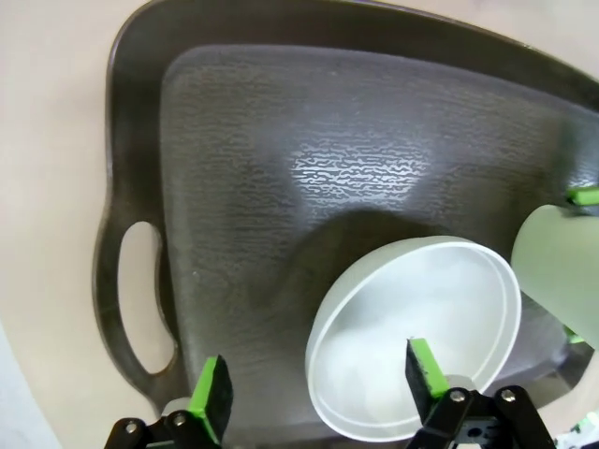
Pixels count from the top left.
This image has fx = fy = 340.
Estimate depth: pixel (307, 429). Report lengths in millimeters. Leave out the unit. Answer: 218
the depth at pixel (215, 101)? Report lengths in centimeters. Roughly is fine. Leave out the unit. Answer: 15
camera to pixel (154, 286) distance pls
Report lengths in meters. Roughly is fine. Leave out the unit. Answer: 0.17
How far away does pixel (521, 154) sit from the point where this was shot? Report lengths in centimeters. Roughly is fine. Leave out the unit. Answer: 20
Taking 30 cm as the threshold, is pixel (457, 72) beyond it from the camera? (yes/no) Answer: no
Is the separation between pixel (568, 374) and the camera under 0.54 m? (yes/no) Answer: yes
